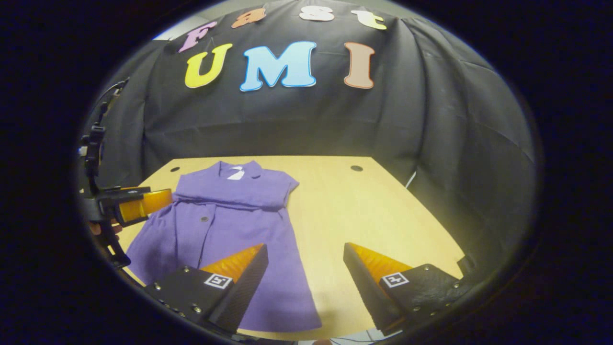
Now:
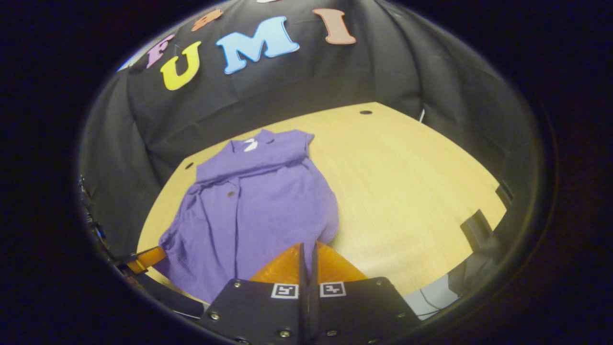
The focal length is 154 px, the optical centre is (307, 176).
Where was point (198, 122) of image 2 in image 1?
[199, 129]
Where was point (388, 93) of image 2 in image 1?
[385, 150]
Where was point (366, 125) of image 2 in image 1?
[352, 182]
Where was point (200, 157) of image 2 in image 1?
[188, 166]
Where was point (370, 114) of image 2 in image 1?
[360, 171]
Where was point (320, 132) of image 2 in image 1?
[306, 179]
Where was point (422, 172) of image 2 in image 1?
[387, 242]
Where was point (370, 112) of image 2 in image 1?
[361, 168]
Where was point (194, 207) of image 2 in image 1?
[166, 216]
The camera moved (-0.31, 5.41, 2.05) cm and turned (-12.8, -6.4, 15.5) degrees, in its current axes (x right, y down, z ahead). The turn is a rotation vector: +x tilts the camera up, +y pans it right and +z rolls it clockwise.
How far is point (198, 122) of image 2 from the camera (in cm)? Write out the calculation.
Match in image 1: (199, 129)
Lens distortion: too large to triangulate
Depth ~ 59.8 cm
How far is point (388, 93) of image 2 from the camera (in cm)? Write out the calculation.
Match in image 1: (385, 150)
Lens distortion: too large to triangulate
Depth ~ 56.3 cm
